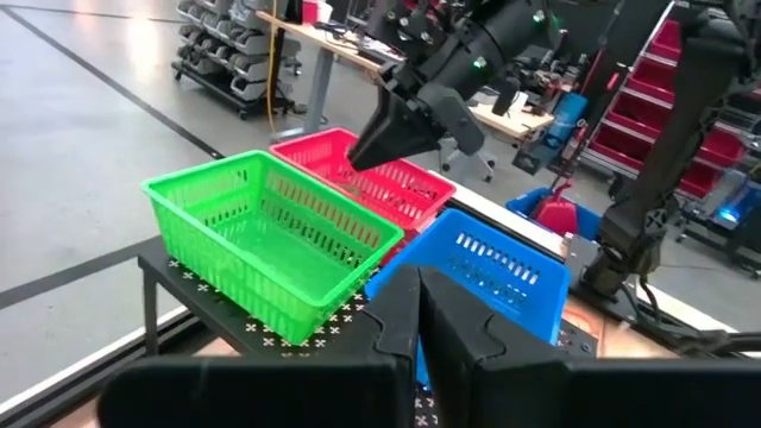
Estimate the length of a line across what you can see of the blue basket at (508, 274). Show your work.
Real size ≈ 12.8 cm
Edge pixels: (402, 251), (566, 293)
Apparent size = sqrt((566 - 402)^2 + (293 - 251)^2) = 169 px
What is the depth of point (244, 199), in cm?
33.4
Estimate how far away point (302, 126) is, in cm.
298.0
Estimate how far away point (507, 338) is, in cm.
6.4
